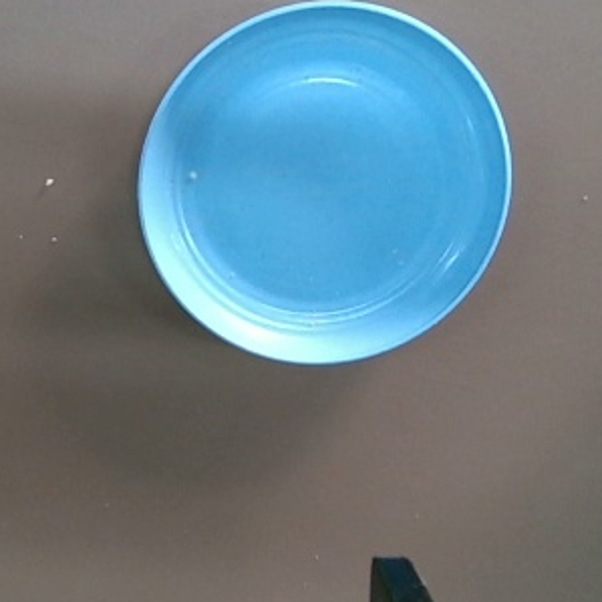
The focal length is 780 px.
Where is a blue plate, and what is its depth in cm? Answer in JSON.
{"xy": [325, 166], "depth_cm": 43.1}
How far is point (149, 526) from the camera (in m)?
0.522
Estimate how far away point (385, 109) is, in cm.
41.9
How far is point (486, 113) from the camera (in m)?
0.403
